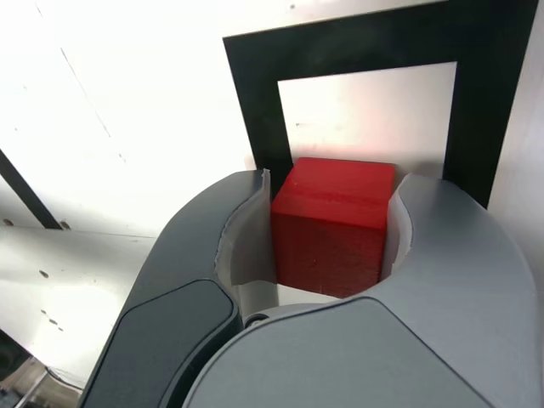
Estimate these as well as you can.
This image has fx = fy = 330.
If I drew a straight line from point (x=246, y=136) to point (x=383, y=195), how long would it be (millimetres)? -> 65 mm.
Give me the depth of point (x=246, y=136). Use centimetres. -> 14.8 cm.
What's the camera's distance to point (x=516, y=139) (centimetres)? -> 11.5 cm.
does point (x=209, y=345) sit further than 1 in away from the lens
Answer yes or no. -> Yes.
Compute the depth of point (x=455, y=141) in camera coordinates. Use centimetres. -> 12.2 cm.
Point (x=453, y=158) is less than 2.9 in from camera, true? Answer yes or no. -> No.
